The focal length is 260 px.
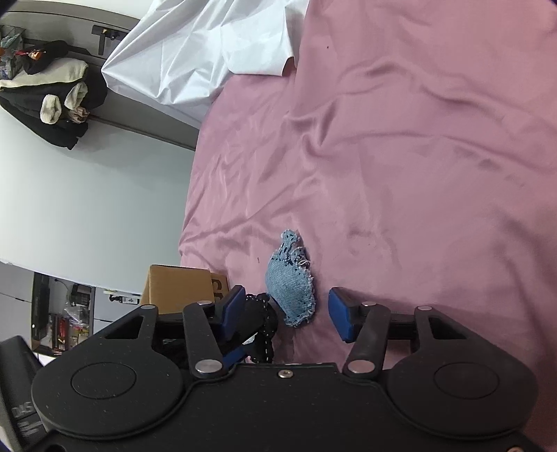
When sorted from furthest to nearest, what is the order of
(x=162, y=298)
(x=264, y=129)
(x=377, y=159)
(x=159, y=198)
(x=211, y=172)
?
(x=159, y=198), (x=211, y=172), (x=264, y=129), (x=162, y=298), (x=377, y=159)

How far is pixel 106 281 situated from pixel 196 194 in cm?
101.6

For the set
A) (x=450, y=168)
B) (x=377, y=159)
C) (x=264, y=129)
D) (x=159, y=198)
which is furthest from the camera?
(x=159, y=198)

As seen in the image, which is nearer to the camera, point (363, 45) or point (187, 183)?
point (363, 45)

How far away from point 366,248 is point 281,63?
0.783ft

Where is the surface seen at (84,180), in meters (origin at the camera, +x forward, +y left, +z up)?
(1.053, 1.061, 0.256)

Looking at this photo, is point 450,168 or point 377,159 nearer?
point 450,168

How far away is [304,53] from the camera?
9.17 inches

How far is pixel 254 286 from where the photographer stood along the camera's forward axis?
23.9 cm

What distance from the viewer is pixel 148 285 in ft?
0.911

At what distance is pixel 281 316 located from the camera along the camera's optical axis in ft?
0.630

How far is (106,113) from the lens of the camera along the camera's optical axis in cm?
109.2

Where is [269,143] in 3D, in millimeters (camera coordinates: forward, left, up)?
(271, 18, 93)

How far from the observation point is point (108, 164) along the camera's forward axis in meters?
1.150

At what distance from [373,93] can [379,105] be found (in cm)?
1.5

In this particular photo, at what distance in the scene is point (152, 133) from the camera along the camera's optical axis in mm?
1336

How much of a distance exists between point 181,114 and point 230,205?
549 millimetres

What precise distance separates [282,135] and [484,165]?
19.4 cm

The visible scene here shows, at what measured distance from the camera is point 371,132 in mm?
156

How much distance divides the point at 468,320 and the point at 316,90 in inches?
8.41

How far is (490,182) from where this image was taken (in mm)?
87

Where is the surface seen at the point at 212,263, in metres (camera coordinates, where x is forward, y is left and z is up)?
(0.323, 0.093, -0.043)

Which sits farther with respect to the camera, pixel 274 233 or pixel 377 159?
pixel 274 233
